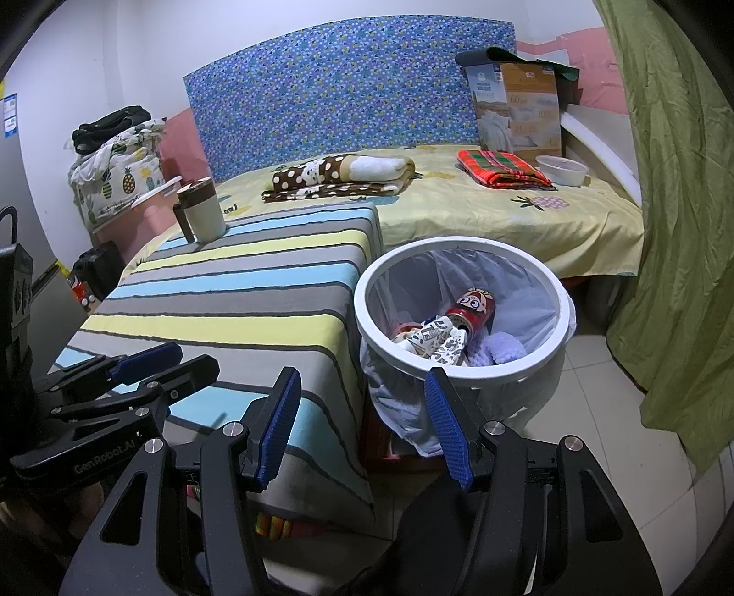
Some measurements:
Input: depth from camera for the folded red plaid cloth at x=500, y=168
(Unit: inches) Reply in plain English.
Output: It's about 31.0 in away.
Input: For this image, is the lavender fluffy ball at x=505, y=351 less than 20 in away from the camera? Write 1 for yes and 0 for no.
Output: 1
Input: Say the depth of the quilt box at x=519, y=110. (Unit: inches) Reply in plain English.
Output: 32.2 in, roughly.
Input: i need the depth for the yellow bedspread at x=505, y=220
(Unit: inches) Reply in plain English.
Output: Approximately 23.4 in.
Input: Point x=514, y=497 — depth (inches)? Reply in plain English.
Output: Somewhere near 1.9 in.
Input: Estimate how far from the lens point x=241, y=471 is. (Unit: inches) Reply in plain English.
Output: It's about 2.4 in away.
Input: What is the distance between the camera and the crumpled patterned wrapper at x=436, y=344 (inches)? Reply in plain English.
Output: The depth is 12.2 in.
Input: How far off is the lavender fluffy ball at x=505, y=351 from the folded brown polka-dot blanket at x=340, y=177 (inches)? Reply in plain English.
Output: It comes to 30.2 in.
